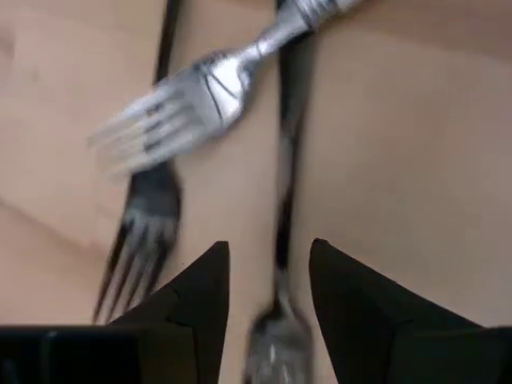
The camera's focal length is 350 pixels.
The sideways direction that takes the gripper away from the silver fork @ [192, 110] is right.
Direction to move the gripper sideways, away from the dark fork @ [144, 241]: right.
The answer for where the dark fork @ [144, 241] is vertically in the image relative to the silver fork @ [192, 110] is down.
